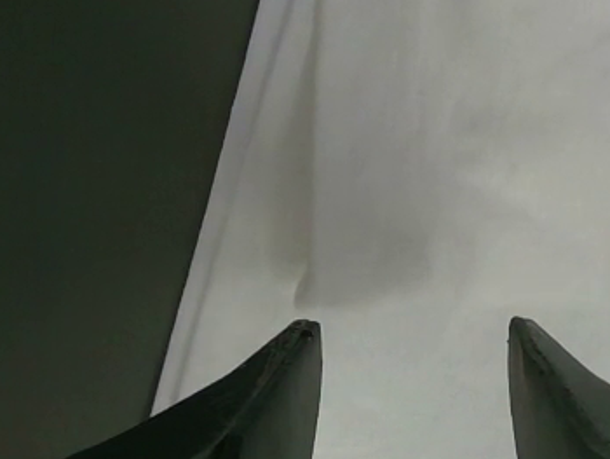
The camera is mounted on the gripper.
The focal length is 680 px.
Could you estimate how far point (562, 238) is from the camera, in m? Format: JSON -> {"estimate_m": 0.190}
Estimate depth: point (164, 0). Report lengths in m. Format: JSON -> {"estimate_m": 0.151}
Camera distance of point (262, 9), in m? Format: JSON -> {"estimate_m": 0.154}
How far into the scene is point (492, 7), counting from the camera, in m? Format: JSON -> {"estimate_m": 0.163}
